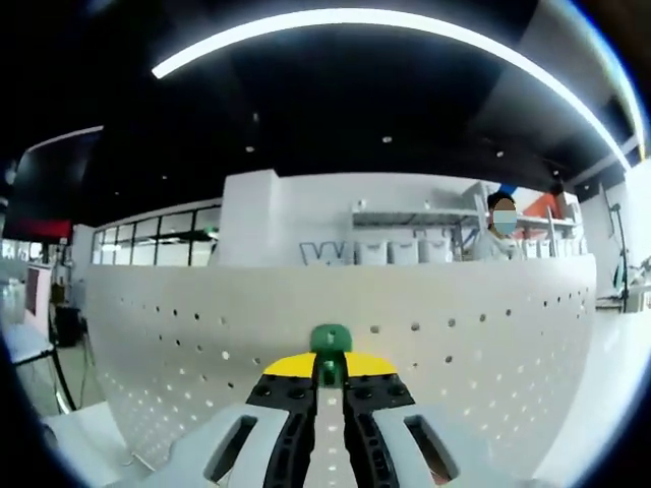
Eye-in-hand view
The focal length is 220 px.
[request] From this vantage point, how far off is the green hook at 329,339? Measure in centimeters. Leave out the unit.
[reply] 12.1
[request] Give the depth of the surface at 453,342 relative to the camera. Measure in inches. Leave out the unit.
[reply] 4.6
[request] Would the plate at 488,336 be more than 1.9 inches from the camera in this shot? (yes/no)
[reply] yes
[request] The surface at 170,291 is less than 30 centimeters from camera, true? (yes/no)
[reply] yes
